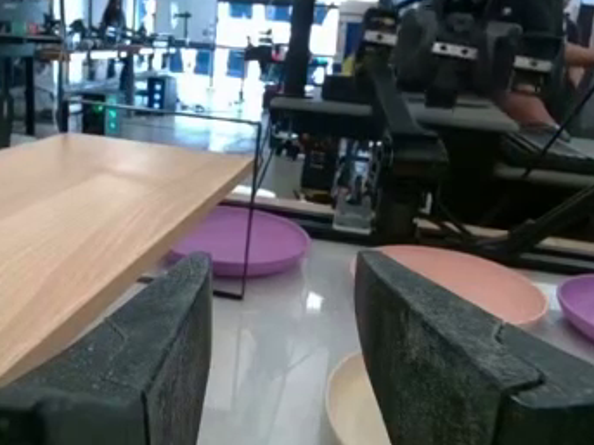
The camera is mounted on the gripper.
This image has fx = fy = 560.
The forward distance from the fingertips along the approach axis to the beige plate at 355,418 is 22 centimetres.
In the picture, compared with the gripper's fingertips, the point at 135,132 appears higher.
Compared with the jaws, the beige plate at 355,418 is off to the right.
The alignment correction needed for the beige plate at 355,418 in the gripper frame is 8 centimetres to the right and 23 centimetres down.
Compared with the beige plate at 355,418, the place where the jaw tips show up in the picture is higher.
